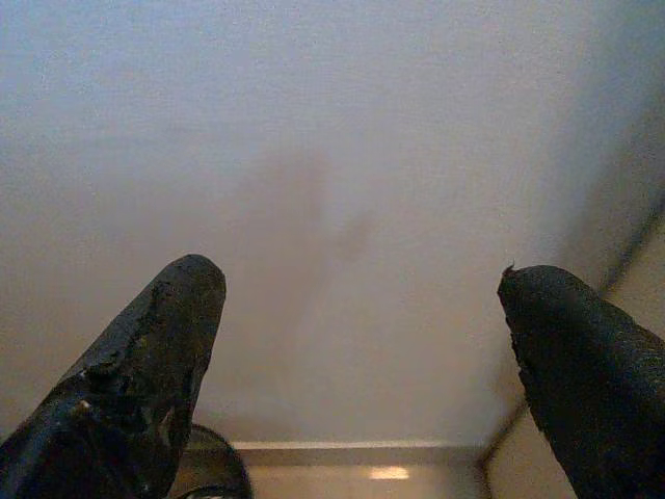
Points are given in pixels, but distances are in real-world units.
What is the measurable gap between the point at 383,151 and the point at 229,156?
4.23 inches

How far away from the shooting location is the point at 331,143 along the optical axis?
284 mm

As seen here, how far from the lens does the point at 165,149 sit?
0.947 ft

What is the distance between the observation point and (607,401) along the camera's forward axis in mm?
65

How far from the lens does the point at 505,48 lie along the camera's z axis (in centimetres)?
23.9

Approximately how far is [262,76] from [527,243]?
244mm

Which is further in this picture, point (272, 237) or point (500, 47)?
point (272, 237)

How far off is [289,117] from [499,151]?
5.67 inches

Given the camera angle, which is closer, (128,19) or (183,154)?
(128,19)

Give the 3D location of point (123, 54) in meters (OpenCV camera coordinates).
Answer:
(-0.121, -0.110, 0.241)

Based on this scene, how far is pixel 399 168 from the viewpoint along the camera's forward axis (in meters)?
0.298

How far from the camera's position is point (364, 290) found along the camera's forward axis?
396mm

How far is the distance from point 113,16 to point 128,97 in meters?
0.048

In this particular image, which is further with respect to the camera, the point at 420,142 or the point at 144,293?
the point at 420,142

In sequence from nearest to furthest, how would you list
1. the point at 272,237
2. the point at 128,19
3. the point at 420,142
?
the point at 128,19 < the point at 420,142 < the point at 272,237

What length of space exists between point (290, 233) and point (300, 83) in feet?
0.416

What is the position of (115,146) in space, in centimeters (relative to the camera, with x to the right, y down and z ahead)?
(-14.9, -6.8, 28.7)

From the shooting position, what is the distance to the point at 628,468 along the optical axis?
61 mm

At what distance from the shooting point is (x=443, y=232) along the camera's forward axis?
34.0 cm

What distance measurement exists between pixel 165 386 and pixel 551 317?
71 millimetres

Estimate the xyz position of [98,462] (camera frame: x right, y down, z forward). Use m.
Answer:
(-0.032, 0.029, 0.057)

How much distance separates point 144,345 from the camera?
0.218 ft

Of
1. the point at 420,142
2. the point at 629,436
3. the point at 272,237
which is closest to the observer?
the point at 629,436
